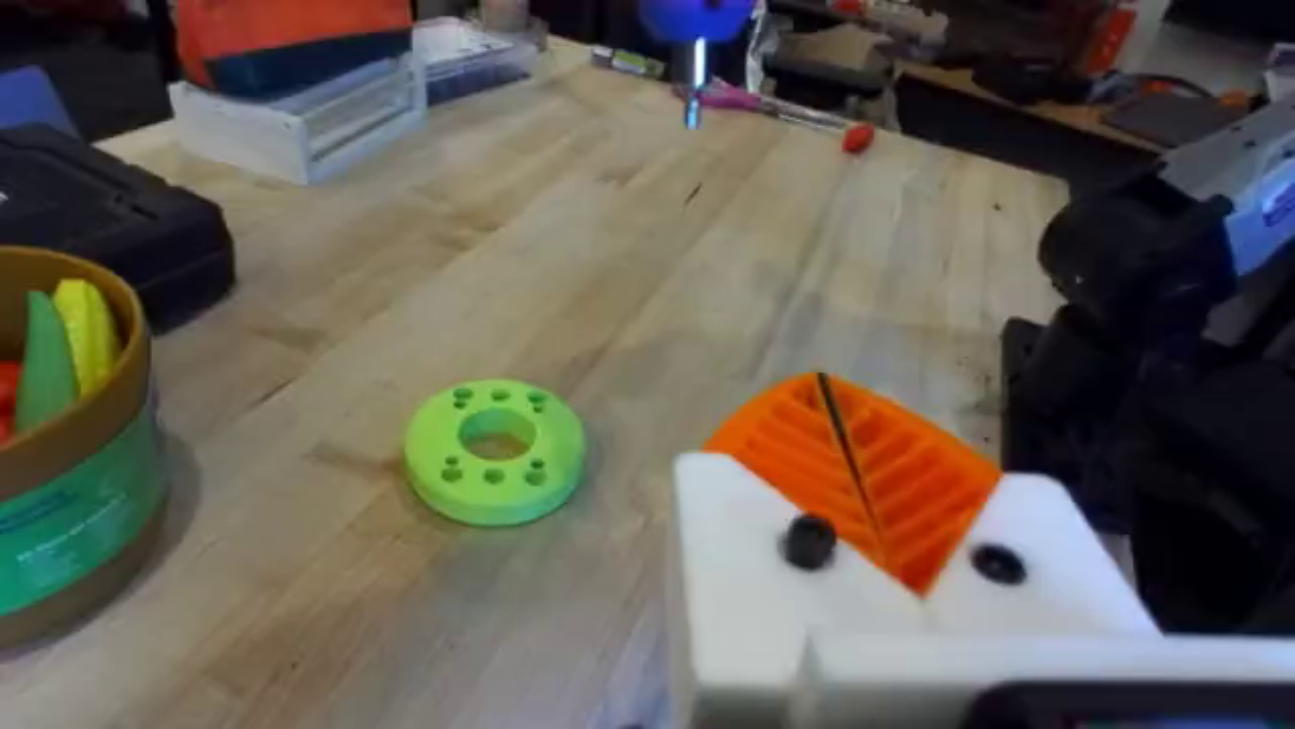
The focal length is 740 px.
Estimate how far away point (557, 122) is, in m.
0.755
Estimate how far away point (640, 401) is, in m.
0.434
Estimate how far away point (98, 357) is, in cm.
27.6
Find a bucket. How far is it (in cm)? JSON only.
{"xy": [83, 468], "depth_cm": 24.5}
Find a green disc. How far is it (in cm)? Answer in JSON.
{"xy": [496, 434], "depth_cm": 38.7}
